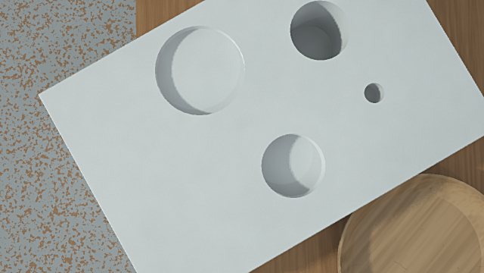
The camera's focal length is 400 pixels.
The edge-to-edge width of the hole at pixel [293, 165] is 35 mm.
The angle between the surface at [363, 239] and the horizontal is 0°.
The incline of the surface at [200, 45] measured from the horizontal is 0°.
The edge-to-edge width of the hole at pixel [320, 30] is 34 mm.
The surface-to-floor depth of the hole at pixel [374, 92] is 13 mm.
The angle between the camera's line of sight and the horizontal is 88°.
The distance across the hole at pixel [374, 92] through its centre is 11 mm.
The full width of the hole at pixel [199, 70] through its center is 50 mm.
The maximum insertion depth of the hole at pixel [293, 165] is 11 mm.
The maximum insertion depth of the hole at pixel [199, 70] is 5 mm.
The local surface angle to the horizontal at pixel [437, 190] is 32°.
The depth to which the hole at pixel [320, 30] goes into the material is 45 mm.
